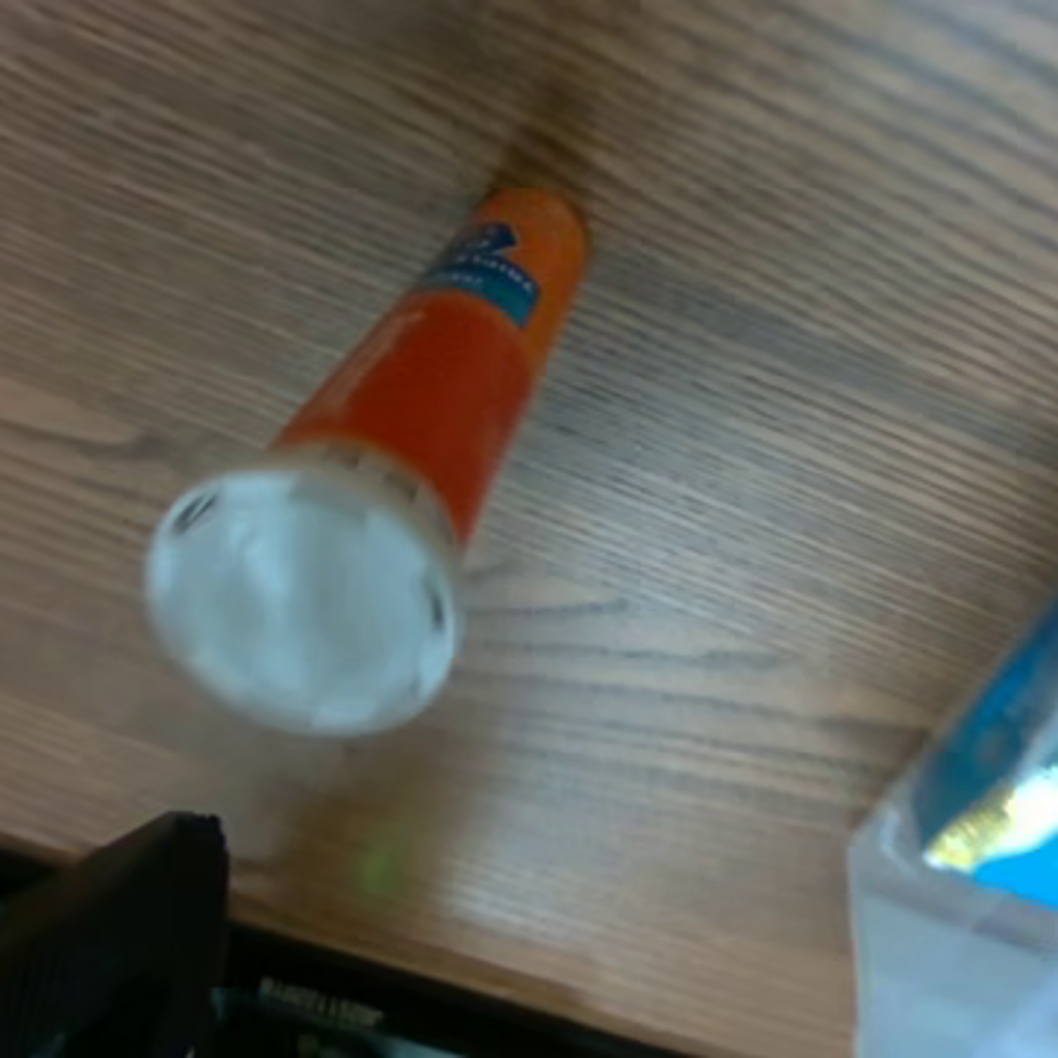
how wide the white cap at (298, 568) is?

~3.4 cm.

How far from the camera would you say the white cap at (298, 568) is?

~9.9 cm.

